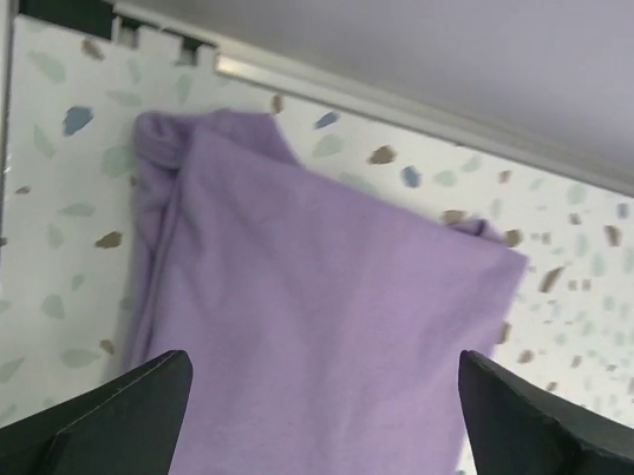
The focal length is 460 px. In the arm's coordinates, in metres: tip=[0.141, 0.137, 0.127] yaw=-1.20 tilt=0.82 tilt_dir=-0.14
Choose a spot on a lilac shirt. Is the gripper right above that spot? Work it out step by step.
Lilac shirt: at (317, 354)
Going straight down, the gripper lands at: (238, 307)
Error right in the picture ≈ 0.045 m
Error up in the picture ≈ -0.031 m
Picture right, in the arm's axes = (cos(yaw), sin(yaw)) = (cos(-1.20), sin(-1.20)) = (0.362, -0.932)
Picture up, in the arm's axes = (-sin(yaw), cos(yaw)) = (0.932, 0.362)
Move = error right * picture right + error up * picture up = 0.045 * (0.362, -0.932) + (-0.031) * (0.932, 0.362) = (-0.013, -0.053) m
New position = tip + move = (0.141, 0.137) + (-0.013, -0.053) = (0.128, 0.084) m
Length of the move = sqrt((-0.013)^2 + (-0.053)^2) = 0.055 m
Lined up (within 0.02 m)? 0.055 >= 0.02, so no
